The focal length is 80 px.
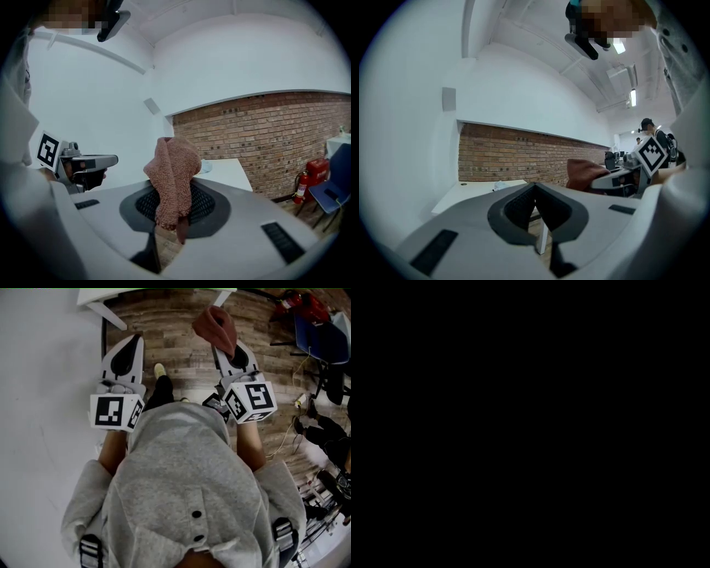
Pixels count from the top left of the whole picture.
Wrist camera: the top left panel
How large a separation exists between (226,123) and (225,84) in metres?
0.47

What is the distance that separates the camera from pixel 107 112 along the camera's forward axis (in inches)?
27.57

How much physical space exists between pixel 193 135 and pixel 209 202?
1.11 metres

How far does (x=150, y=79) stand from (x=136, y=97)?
469mm

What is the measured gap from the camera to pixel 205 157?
1065mm

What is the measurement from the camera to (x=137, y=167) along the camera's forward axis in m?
0.89

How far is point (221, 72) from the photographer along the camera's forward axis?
761 mm

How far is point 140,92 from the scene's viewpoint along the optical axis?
1.08 m

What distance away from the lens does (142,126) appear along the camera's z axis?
41.22 inches

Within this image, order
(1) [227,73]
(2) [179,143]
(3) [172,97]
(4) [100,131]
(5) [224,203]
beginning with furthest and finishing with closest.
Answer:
1. (3) [172,97]
2. (1) [227,73]
3. (4) [100,131]
4. (2) [179,143]
5. (5) [224,203]

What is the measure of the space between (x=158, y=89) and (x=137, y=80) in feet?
1.16

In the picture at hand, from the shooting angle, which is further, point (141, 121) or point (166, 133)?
point (166, 133)

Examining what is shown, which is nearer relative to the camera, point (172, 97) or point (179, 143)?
point (179, 143)

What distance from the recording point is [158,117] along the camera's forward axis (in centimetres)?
118.6

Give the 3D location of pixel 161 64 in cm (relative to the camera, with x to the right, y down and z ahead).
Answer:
(-23.8, -132.5, 117.9)

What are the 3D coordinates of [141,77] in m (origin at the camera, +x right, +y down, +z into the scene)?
(-0.546, -0.982, 1.100)

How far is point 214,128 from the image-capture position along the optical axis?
1.00m
